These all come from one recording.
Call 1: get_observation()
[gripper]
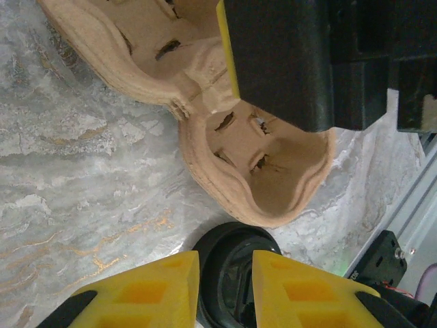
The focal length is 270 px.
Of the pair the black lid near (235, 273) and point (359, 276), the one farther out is point (359, 276).
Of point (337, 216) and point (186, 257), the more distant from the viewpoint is point (337, 216).
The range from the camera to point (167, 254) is 20 cm.
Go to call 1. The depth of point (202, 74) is 15 cm.
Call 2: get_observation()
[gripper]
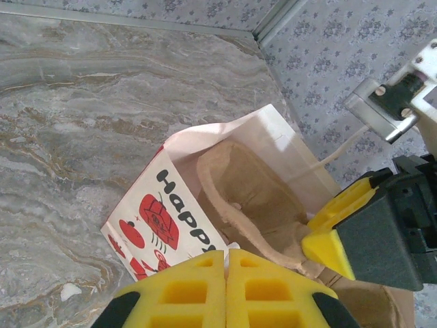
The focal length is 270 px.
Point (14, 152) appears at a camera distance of 34 cm.
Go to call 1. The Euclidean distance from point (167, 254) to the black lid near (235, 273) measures 5 cm.
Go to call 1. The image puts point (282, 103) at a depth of 9 cm.
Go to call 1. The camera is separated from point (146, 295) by 7 cm.
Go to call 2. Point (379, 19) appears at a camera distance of 58 cm.
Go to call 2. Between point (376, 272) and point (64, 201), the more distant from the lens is point (64, 201).
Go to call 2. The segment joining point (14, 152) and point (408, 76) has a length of 42 cm.
